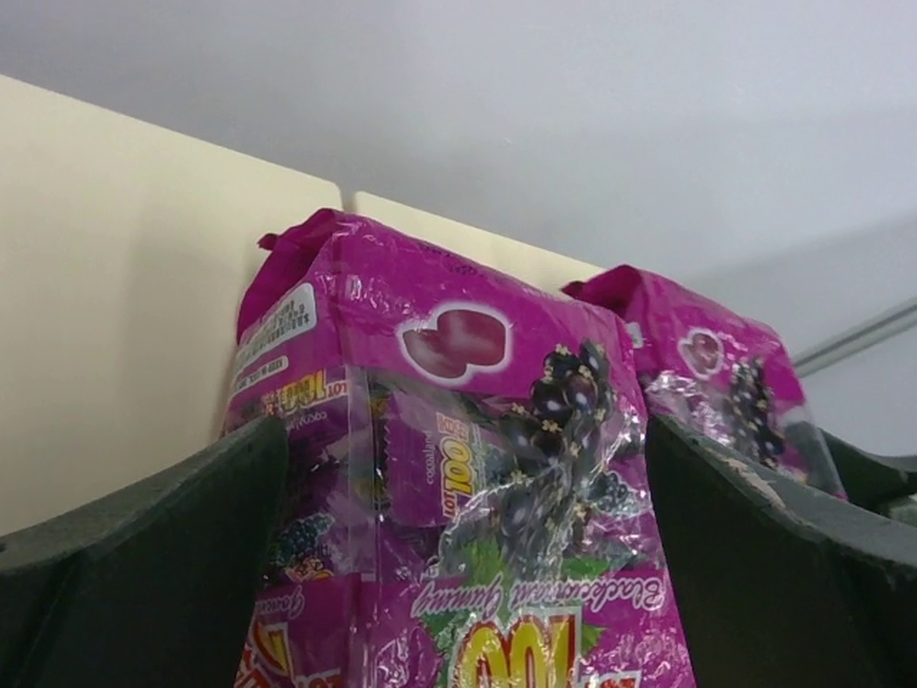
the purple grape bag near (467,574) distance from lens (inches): 5.9
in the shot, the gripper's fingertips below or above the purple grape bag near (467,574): above
